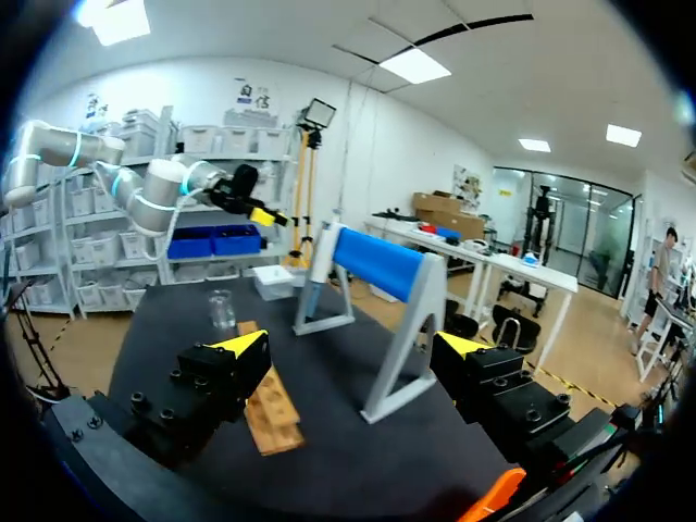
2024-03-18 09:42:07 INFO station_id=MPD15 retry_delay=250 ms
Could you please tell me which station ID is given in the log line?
The station ID in the log line is MPD15.
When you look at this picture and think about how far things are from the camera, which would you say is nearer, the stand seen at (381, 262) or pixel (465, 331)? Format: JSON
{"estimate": "stand seen at (381, 262)"}
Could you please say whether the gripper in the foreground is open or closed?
The gripper is open, with its two jaws well apart.
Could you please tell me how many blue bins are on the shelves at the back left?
Two blue bins
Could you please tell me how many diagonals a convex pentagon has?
Five diagonals
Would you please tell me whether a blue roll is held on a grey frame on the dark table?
Yes, a blue roll is held on a grey frame on the table.
